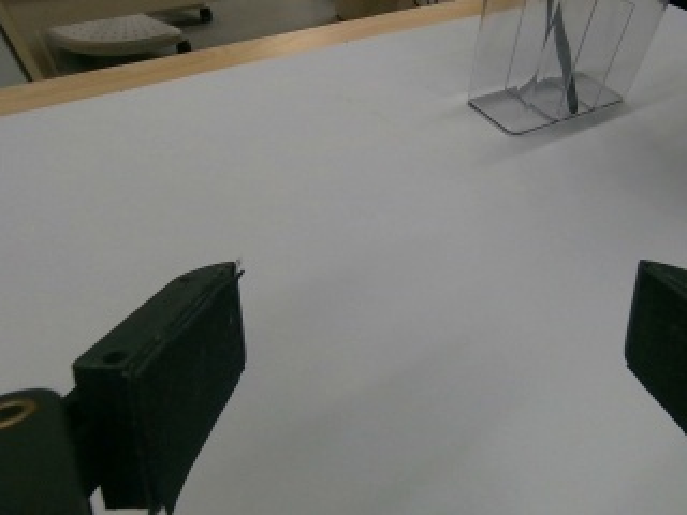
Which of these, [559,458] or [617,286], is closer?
[559,458]

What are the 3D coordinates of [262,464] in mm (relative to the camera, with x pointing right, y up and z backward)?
(-30, -79, -181)

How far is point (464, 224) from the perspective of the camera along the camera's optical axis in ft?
0.880

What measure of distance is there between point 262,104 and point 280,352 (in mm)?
224

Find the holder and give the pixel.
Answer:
(559, 65)

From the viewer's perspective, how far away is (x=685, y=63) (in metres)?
0.410

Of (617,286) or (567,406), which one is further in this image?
(617,286)

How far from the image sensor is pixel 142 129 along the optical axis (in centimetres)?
34.3

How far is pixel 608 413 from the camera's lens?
0.613 feet

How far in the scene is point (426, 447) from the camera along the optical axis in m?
0.182

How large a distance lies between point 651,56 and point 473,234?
1.072 feet

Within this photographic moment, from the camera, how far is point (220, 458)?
18.3cm

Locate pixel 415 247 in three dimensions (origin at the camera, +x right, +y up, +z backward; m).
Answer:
(0.040, 0.005, -0.256)

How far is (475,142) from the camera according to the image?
32.6 cm

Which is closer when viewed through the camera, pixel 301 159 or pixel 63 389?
pixel 63 389

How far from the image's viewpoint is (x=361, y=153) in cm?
31.9

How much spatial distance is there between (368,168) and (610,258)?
6.18 inches
